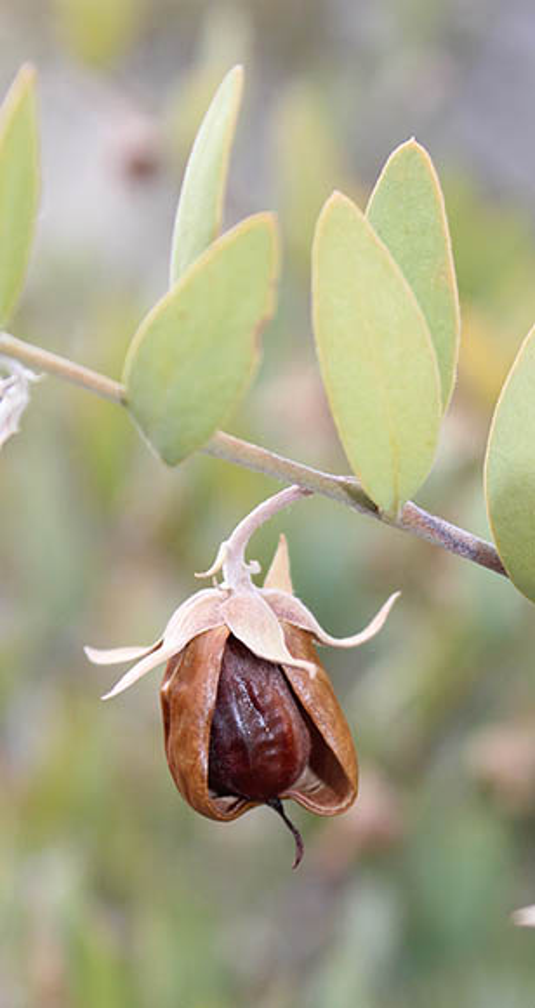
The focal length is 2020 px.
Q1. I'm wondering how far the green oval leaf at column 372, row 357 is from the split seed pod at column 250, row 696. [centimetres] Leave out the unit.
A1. 3.7

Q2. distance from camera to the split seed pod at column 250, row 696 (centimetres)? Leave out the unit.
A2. 19.6

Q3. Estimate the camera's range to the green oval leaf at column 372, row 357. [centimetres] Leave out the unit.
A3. 18.2

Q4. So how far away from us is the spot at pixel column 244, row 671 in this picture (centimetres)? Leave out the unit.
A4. 19.8

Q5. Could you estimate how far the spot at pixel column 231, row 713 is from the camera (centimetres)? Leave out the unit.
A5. 19.8

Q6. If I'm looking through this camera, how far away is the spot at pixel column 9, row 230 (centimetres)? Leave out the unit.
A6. 18.2

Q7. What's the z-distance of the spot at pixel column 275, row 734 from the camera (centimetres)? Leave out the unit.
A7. 19.6

